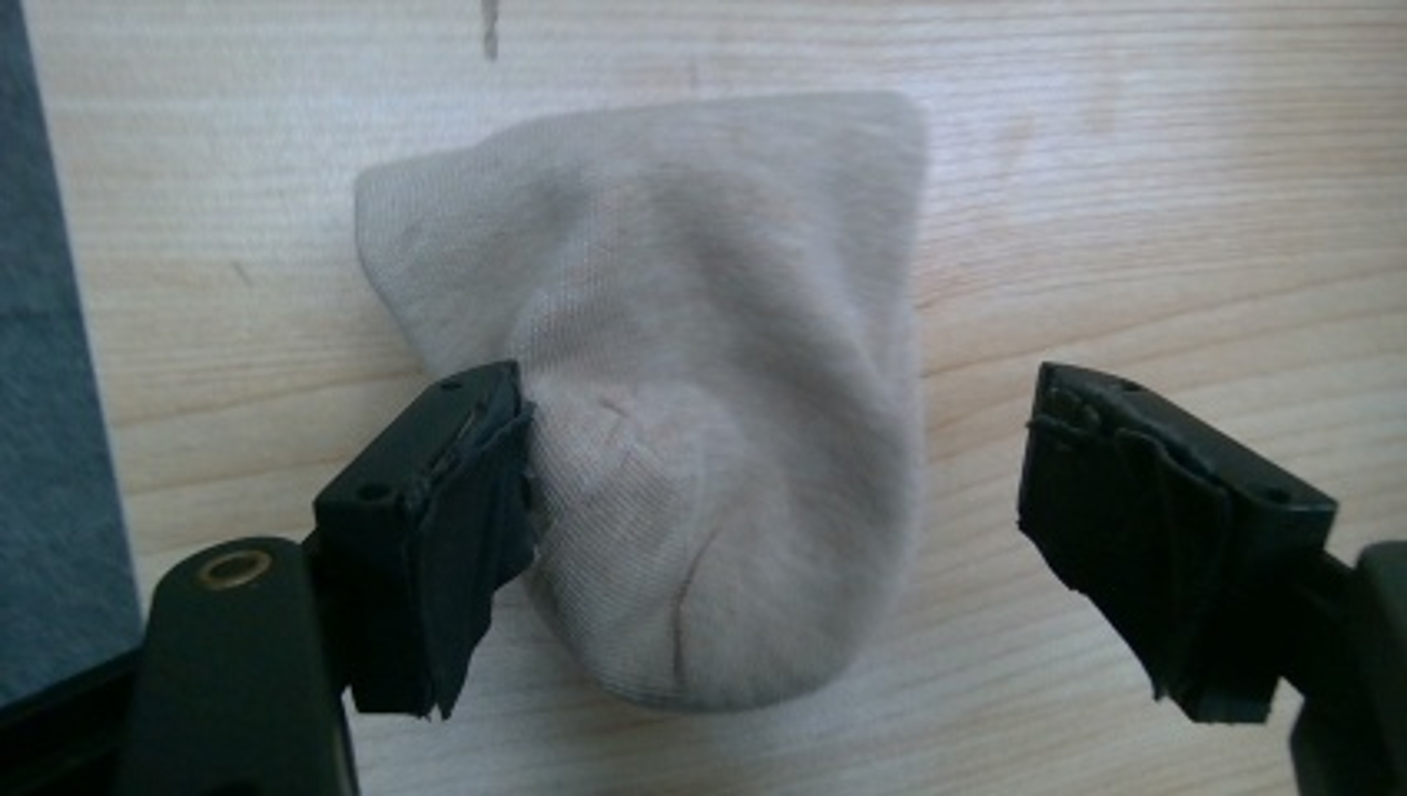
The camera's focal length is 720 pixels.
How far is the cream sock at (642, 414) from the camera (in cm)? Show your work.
True span ≈ 7.7 cm
Opposite edges: (642, 107), (642, 701)
Span in the image = 701 - 107 = 594 px
Distance from the camera = focal length × true span / span in the image = 720 × 7.7 / 594 = 9.3 cm
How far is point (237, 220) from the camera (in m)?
0.118
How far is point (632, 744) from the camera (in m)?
0.138
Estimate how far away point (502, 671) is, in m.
0.133
